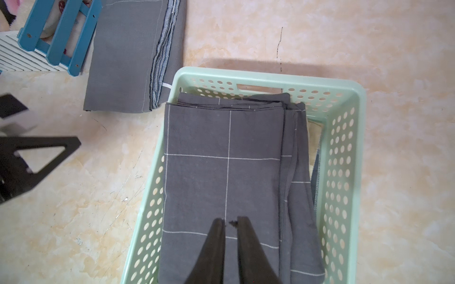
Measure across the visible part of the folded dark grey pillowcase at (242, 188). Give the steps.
Actual size ≈ 19.6 cm
Opposite edges: (163, 188), (310, 188)
Size in the image = 310 - 163 = 147 px
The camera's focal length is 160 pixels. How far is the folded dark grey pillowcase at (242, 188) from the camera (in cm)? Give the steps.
Depth = focal length · actual size / size in the image = 160 · 19.6 / 147 = 21.3 cm
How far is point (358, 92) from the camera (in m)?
0.19
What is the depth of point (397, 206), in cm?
23.0
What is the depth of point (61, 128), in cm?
36.4
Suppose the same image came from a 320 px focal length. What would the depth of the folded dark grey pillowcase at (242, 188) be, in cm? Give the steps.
Depth = focal length · actual size / size in the image = 320 · 19.6 / 147 = 42.7 cm
